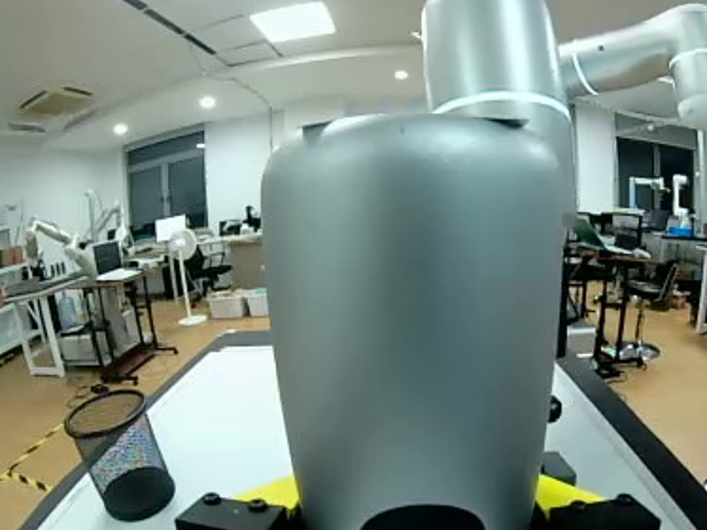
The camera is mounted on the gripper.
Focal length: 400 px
Operator: Camera distance of the spot at (x=82, y=360)?
1. 271 cm 2. 446 cm
Robot: 1.
Operator: Let me know the depth of the spot at (x=242, y=53).
1. 201 cm 2. 345 cm 3. 117 cm
Robot: 2.
Operator: Please tell me the depth of the spot at (x=465, y=322) as seen from the camera.
1. 6 cm 2. 4 cm 3. 10 cm
Robot: 1.
Operator: What's the range from the camera to the probe at (x=414, y=457)?
1. 6 cm 2. 3 cm 3. 1 cm 4. 2 cm
Robot: 1.
